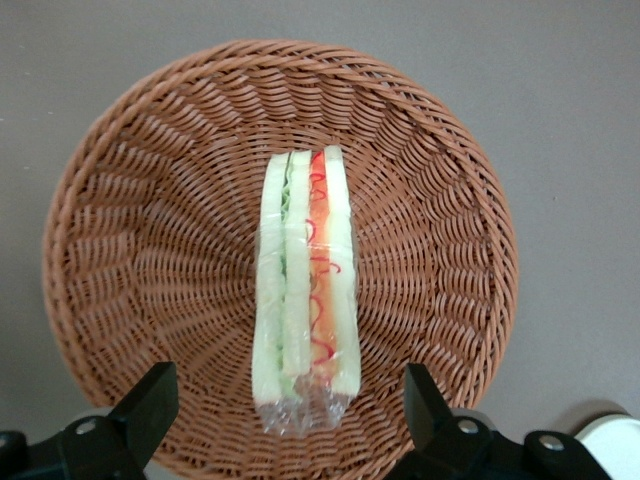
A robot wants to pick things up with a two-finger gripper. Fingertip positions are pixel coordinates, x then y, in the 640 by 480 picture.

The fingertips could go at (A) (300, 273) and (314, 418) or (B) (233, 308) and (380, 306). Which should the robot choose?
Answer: B

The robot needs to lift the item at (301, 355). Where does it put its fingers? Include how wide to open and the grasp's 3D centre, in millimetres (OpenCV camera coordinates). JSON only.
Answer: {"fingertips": [[237, 277], [377, 276]], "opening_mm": 71, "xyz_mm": [-8, 16, 198]}

